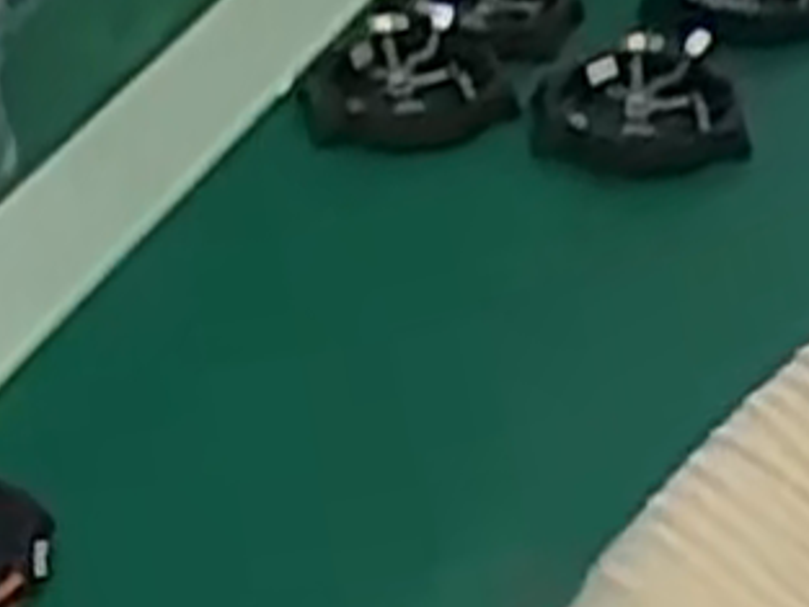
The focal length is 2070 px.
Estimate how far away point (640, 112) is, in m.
0.522
